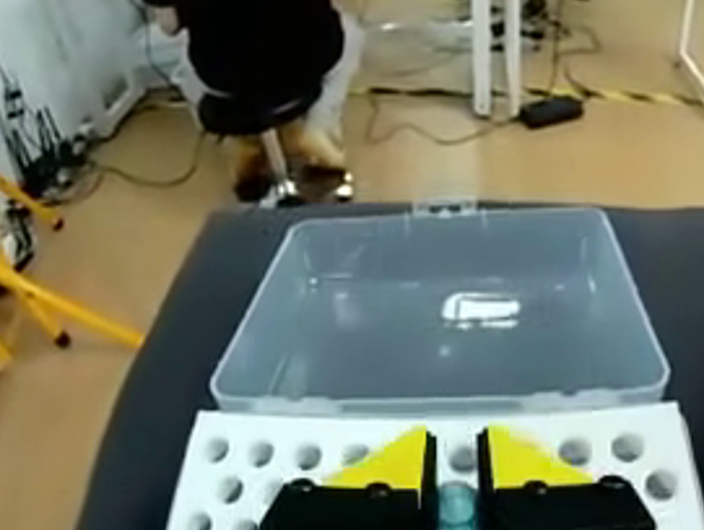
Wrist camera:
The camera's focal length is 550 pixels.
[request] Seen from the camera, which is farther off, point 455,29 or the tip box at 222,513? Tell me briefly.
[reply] Point 455,29 sits farther back.
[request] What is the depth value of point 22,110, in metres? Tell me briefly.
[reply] 1.79 m, roughly.
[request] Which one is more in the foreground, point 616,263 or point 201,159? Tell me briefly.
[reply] It looks like point 616,263 is nearer.
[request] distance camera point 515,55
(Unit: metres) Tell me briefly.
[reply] Approximately 1.58 m.
